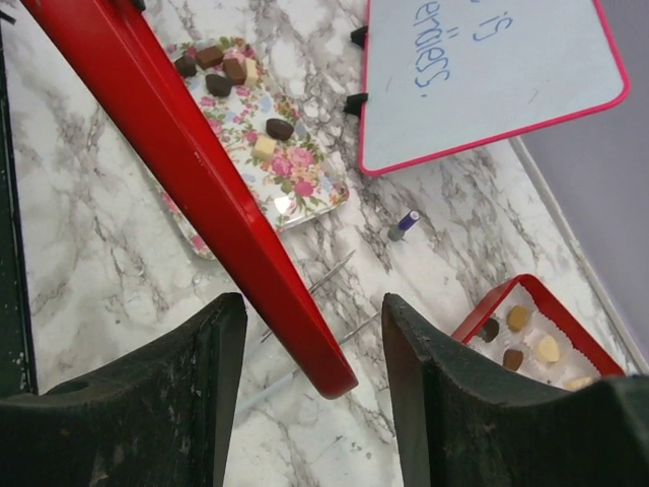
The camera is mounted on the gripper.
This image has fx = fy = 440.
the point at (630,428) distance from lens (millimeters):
31
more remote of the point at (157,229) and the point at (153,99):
point at (157,229)
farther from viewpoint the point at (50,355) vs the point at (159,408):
point at (50,355)
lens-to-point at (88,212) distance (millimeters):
459
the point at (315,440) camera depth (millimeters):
432
